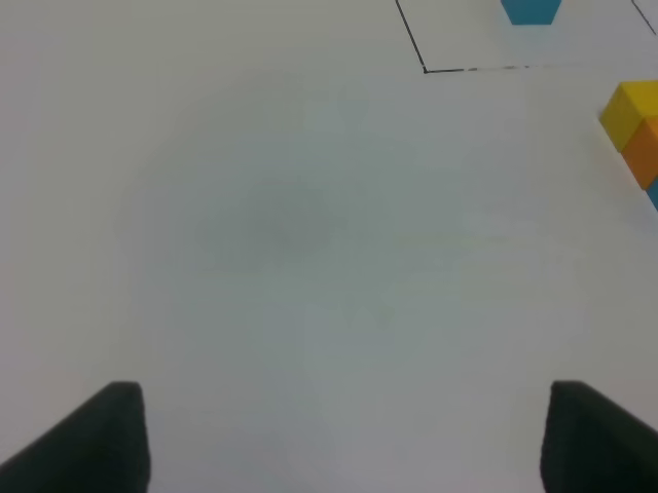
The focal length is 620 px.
Operator: What's the remaining forward stroke to the blocks at pixel (636, 133)?
[a] 36cm [b] 58cm
Robot: [a]
Operator: Should the hand be moved left or right to match up with the blocks at pixel (636, 133)?
[a] right [b] left
Robot: [a]
